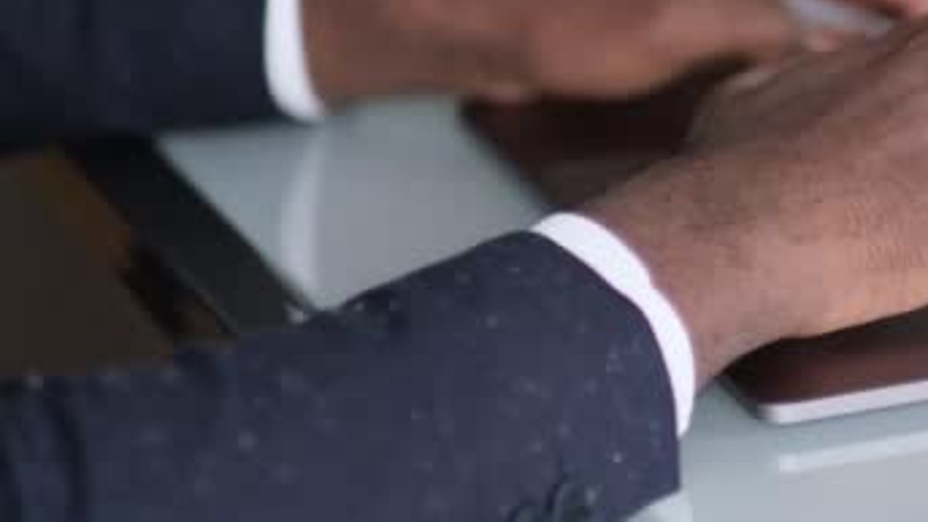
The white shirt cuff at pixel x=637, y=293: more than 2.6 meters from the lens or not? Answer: no
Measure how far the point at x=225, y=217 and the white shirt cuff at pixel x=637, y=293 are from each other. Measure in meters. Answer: 0.253 meters
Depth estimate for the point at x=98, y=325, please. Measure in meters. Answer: 1.269 meters
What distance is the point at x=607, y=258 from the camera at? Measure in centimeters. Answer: 115.2 centimeters
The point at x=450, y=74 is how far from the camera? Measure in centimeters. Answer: 140.7 centimeters
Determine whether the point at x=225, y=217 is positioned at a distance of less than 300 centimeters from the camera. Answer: yes
